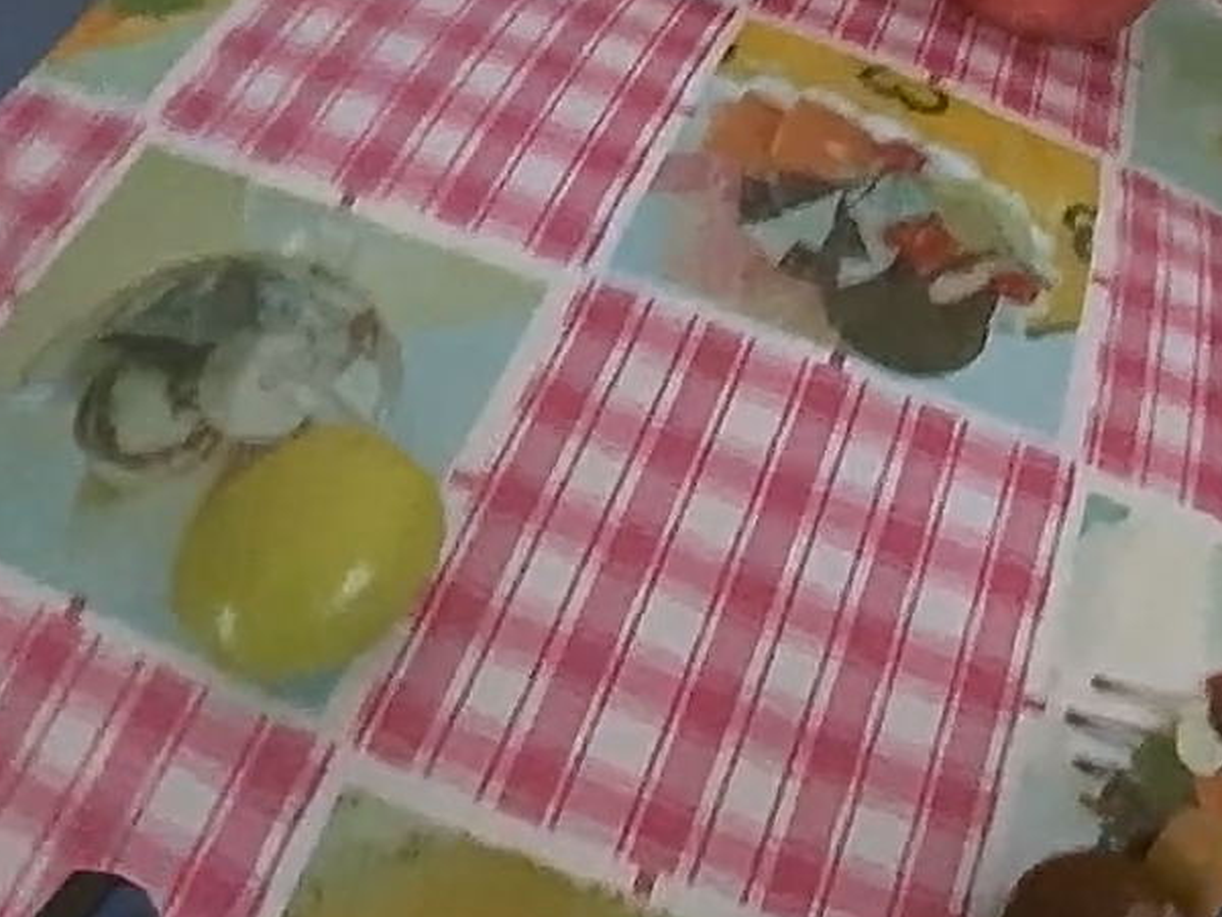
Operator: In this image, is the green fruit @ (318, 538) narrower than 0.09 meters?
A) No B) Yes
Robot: B
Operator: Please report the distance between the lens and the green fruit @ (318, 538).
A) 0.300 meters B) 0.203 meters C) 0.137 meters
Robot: B
